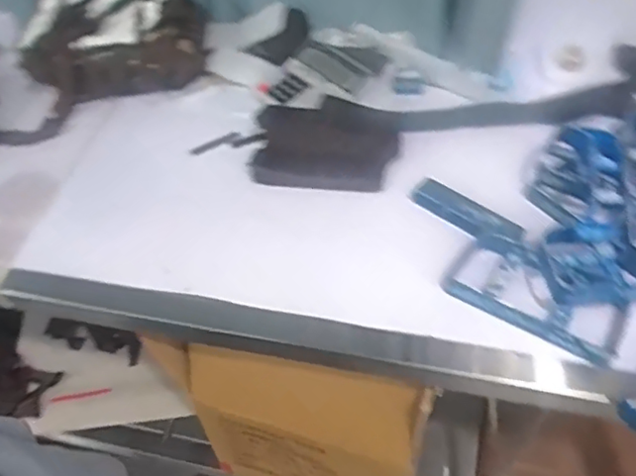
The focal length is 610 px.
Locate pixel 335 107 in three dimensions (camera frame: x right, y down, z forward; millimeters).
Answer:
(29, -224, 1041)

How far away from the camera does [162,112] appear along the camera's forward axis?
1144 millimetres

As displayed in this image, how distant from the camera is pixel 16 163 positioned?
108.2 centimetres

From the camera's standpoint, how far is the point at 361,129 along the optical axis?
101.9 cm

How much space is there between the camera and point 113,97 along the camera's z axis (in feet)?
3.852

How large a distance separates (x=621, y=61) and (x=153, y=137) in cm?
88.1

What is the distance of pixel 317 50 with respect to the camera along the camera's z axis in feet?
3.861

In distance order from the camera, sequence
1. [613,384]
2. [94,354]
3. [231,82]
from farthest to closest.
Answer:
[94,354] → [231,82] → [613,384]

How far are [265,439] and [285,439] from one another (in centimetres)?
4.5

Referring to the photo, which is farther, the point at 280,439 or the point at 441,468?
the point at 441,468

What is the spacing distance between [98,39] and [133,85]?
103mm

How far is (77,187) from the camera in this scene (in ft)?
3.361

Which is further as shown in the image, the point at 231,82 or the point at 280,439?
the point at 231,82

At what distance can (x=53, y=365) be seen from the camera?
1.468 metres

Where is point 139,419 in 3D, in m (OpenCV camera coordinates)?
(-0.420, 0.425, 1.398)

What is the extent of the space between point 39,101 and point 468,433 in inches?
44.55

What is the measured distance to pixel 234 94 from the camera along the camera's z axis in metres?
1.126

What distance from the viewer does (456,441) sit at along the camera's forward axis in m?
1.314

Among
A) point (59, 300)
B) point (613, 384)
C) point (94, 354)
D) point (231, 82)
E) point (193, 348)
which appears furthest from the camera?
point (94, 354)

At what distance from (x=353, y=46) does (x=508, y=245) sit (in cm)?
56.0

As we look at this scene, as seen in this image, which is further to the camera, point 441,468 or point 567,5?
point 441,468

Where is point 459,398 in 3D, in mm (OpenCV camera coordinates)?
(313, 357, 1361)
